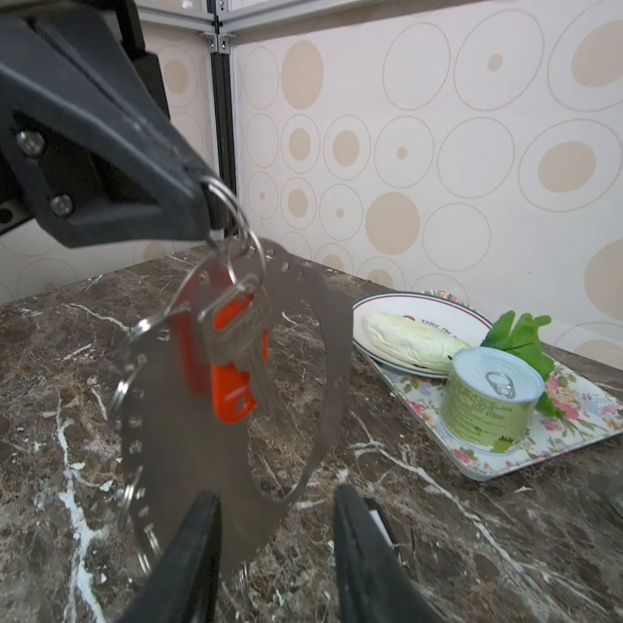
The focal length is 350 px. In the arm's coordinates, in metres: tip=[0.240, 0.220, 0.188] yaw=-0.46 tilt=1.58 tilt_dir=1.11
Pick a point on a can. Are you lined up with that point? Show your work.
Can: at (492, 383)
Spot straight below the gripper: below the image
Offset right in the image: about 0.198 m
Offset up in the image: about 0.188 m
Image right, in the arm's axes = (cos(yaw), sin(yaw)) = (cos(-0.46), sin(-0.46)) = (0.896, -0.444)
Image up, in the arm's axes = (-sin(yaw), cos(yaw)) = (0.444, 0.896)
Move = offset right * image right + offset up * image up = 0.198 * (0.896, -0.444) + 0.188 * (0.444, 0.896) = (0.261, 0.081) m
Goal = tip + move = (0.240, 0.220) + (0.261, 0.081) = (0.501, 0.301) m
Length of the move = sqrt(0.261^2 + 0.081^2) = 0.273 m
Lined up (within 0.02 m)? 0.273 >= 0.02, so no
